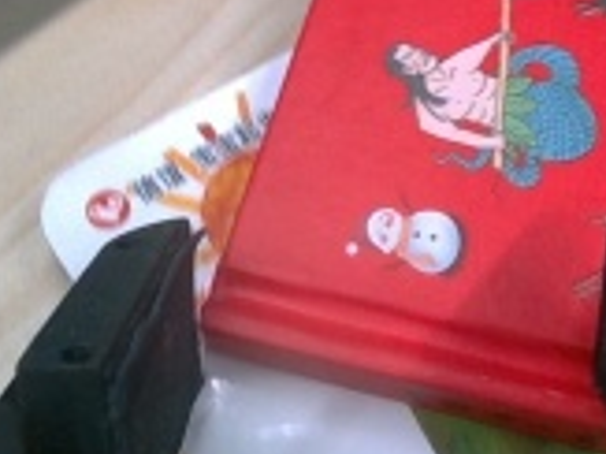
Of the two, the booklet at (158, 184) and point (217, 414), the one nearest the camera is point (217, 414).
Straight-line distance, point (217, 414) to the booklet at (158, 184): four centimetres.
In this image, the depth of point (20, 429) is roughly seven centimetres.
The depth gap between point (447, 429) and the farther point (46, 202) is two centimetres.
